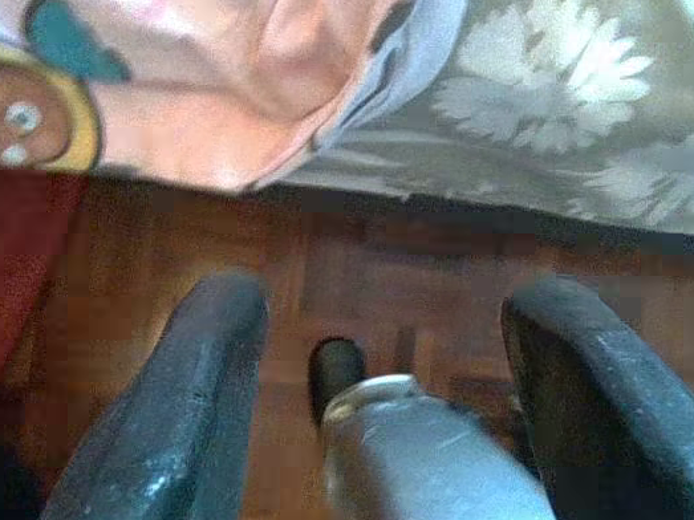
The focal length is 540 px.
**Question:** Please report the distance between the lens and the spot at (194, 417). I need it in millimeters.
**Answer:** Roughly 60 millimeters from the viewpoint.

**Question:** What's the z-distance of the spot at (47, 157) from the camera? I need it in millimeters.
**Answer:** Estimated at 301 millimeters.

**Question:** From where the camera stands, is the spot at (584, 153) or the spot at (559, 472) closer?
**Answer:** Closer: the spot at (559, 472)

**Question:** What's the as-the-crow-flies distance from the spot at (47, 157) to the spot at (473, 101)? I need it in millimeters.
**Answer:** Just about 245 millimeters.

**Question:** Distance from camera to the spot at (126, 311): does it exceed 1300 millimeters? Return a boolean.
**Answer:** false

